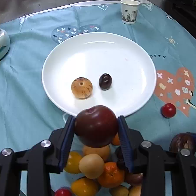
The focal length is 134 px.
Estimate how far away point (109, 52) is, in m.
0.351
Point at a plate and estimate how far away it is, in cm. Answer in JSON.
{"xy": [136, 50], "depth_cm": 33.0}
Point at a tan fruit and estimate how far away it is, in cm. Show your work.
Location: (81, 88)
Opposite edges: (81, 77), (81, 99)
Size in pixels = 99 − 77 = 22 px
True size ≈ 4.3 cm
Depth = focal length × true size / size in pixels = 134 × 4.3 / 22 = 26.2 cm
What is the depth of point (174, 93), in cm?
28.3
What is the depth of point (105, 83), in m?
0.269
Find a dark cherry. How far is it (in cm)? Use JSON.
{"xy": [105, 81], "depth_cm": 26.8}
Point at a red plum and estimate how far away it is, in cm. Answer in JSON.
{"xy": [96, 125], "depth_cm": 10.2}
